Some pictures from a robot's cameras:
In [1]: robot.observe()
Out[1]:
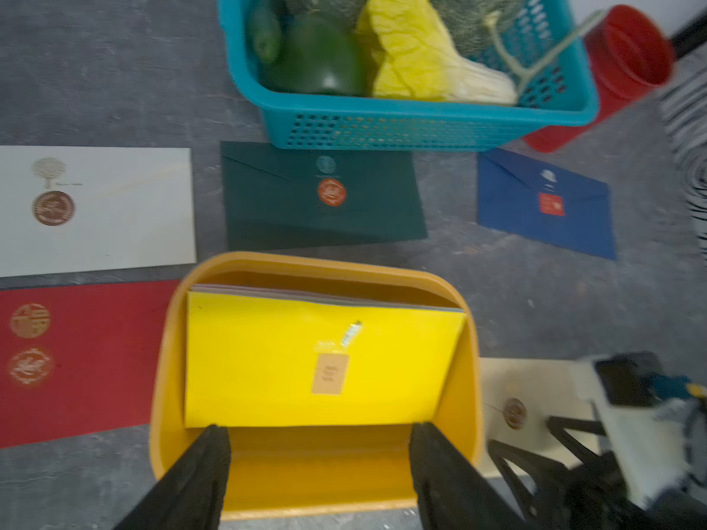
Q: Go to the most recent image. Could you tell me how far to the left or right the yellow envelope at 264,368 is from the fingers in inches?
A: left: 1.5
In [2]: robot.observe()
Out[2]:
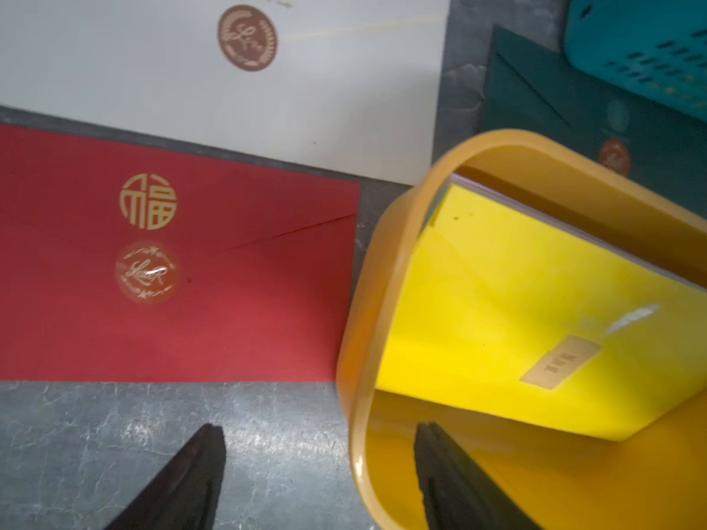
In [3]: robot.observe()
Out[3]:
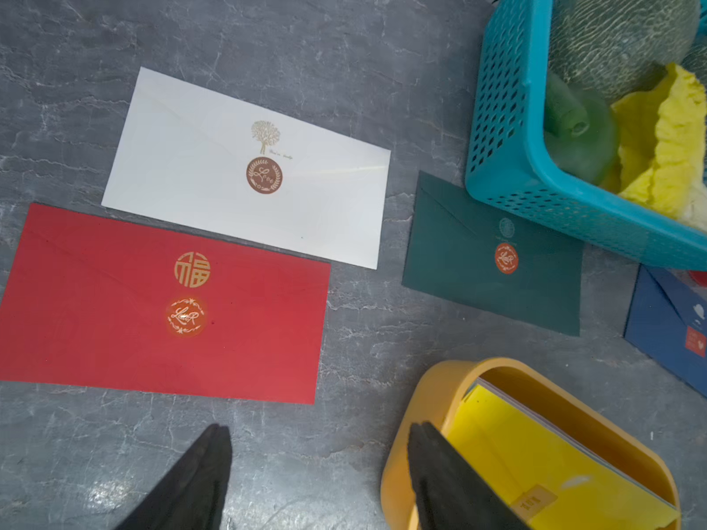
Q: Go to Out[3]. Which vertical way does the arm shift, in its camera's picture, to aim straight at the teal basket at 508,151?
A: up
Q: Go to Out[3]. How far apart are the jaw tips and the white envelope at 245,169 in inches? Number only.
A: 8.1
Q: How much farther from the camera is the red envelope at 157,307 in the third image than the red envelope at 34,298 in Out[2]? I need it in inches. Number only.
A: 3.1
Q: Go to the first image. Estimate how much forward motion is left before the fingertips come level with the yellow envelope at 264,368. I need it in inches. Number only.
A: 4.0
